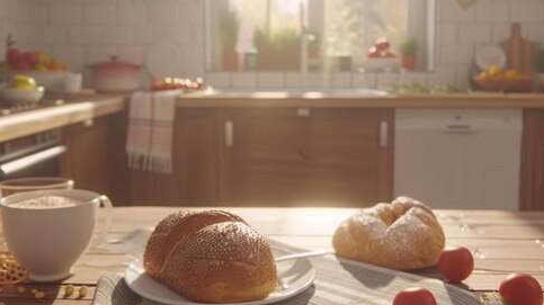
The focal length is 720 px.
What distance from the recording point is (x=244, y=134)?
3.34m

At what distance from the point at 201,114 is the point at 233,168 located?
0.30m

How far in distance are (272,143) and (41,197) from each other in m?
2.42

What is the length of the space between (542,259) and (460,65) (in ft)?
10.3

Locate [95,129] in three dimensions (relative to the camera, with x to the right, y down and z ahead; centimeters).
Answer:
(-77, -10, 312)

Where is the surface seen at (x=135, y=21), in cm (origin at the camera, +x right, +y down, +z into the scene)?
(-78, -75, 407)

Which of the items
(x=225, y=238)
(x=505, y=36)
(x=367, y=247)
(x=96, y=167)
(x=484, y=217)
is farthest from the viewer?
(x=505, y=36)

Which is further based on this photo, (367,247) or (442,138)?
(442,138)

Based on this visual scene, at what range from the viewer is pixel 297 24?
4.17 m

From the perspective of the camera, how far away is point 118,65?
370 centimetres

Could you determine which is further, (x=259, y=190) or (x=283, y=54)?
(x=283, y=54)

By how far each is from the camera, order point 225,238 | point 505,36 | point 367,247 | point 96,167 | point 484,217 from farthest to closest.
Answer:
point 505,36
point 96,167
point 484,217
point 367,247
point 225,238

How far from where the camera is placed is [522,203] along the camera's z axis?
10.9ft

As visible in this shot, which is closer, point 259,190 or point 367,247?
point 367,247

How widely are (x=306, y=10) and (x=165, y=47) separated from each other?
33.6 inches

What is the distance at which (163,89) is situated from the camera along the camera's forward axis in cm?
352

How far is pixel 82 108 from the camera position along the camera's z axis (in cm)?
276

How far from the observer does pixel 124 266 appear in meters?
0.97

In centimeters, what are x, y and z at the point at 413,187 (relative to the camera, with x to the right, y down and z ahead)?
(66, 16, 333)

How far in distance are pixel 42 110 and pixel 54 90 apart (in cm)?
87

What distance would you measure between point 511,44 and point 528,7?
0.24 m

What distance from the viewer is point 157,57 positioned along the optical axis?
4049 mm

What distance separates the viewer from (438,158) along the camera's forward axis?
3.32 m
